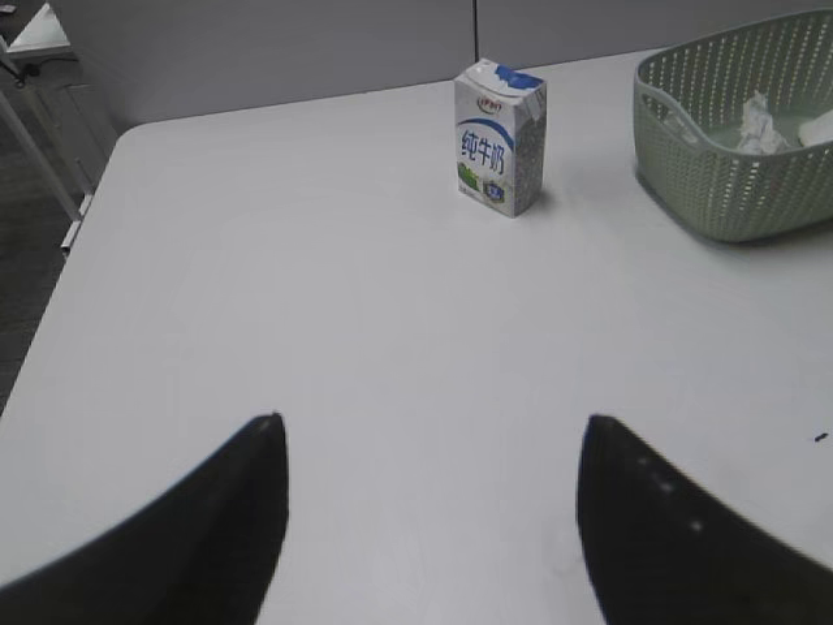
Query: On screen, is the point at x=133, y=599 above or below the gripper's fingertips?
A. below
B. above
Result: A
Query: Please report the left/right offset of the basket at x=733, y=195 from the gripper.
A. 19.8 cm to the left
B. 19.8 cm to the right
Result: B
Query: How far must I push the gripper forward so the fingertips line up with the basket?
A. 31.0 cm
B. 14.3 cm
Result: A
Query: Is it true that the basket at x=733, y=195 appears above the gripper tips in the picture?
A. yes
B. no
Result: A
